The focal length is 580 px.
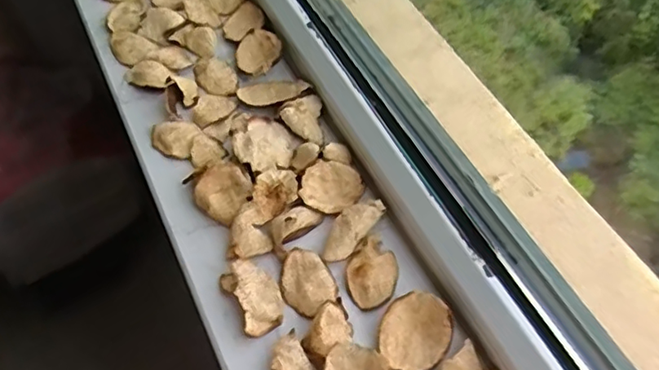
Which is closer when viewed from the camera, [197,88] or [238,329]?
[238,329]

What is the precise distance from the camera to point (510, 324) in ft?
1.177

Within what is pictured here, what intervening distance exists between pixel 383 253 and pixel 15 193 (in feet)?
2.752

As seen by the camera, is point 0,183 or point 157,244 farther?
point 157,244

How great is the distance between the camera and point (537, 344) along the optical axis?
1.150 ft

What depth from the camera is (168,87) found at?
485 mm

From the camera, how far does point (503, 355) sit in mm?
358

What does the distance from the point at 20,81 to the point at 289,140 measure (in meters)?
0.885

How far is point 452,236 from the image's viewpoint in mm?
388

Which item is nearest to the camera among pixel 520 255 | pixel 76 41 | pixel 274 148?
pixel 520 255

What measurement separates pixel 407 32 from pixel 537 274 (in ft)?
0.872

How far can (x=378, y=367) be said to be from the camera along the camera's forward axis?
0.364 meters

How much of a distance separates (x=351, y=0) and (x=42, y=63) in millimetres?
792

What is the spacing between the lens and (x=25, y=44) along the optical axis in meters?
1.144

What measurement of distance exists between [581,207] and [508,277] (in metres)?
0.159

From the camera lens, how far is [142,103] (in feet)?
1.683

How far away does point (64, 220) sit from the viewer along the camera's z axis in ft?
3.767

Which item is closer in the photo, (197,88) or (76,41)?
(197,88)

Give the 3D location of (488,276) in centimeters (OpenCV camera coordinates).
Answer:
(10.2, 5.9, 37.2)

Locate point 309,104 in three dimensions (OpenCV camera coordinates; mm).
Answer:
(-17, -67, 486)

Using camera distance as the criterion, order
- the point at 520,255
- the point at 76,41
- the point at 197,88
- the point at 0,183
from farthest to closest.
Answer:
1. the point at 76,41
2. the point at 0,183
3. the point at 197,88
4. the point at 520,255

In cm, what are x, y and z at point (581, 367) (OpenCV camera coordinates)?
(14.7, 10.6, 34.0)

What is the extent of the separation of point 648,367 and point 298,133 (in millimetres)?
306
